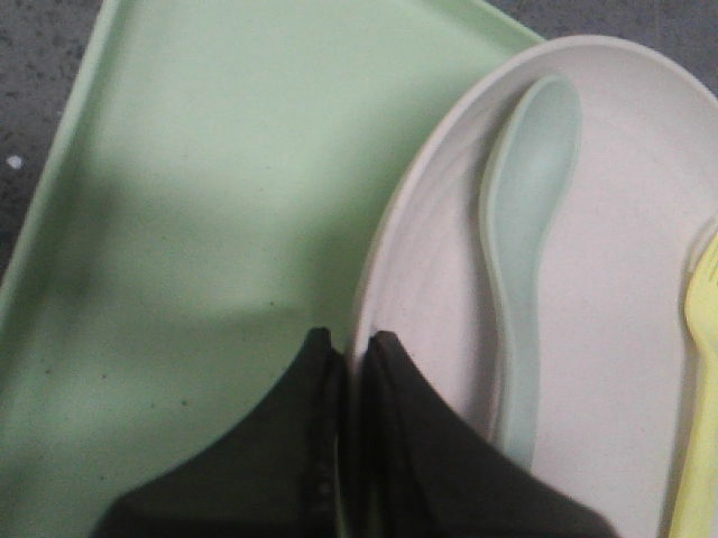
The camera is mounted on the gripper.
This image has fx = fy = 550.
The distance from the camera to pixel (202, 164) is 14 cm.
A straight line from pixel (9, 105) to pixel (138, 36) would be 3 cm long.
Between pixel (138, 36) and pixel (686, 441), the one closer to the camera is pixel (138, 36).
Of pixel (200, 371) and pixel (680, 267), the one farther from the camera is pixel (680, 267).
